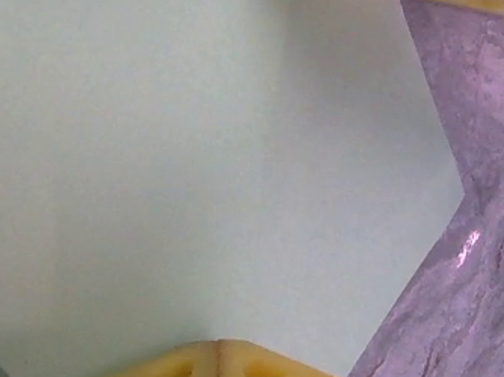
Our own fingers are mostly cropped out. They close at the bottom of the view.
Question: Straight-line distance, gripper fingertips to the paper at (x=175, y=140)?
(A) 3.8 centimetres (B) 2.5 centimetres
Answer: (A) 3.8 centimetres

